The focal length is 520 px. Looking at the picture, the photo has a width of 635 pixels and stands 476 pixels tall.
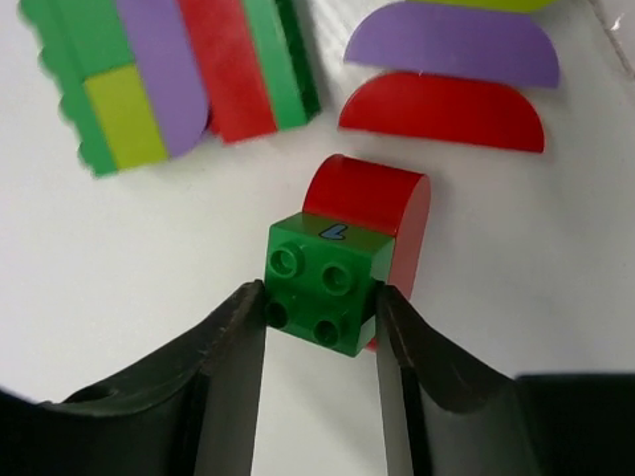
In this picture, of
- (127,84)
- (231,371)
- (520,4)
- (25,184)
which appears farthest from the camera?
(25,184)

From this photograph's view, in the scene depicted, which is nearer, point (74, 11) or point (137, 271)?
point (74, 11)

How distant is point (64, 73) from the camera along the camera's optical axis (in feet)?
0.555

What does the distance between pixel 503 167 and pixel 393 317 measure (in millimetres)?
98

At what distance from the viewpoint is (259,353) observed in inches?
5.28

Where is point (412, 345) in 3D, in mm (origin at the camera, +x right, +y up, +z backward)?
(18, -20, -97)

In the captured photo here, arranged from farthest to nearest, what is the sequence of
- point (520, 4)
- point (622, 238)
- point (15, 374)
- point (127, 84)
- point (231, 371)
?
point (15, 374)
point (622, 238)
point (127, 84)
point (520, 4)
point (231, 371)

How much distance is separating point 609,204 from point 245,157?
13.7 centimetres

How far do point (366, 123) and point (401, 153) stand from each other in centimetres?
3.4

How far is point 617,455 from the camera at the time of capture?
30 millimetres

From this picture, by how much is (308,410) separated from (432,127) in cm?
14.3

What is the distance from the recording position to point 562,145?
18.0 centimetres

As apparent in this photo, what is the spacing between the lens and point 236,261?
0.217 m

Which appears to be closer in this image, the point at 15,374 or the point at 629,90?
the point at 629,90

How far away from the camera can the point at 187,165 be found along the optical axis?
0.206 metres

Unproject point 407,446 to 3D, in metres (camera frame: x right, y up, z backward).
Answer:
(0.013, -0.030, -0.075)

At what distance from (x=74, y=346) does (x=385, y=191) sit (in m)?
0.170

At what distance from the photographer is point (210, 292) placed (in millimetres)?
224

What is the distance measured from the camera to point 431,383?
77 mm

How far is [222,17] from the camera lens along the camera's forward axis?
0.510 feet

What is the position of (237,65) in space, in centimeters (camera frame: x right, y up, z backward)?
(-2.4, 5.3, -15.9)

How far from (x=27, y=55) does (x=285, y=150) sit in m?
0.105

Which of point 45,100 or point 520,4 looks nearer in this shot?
point 520,4
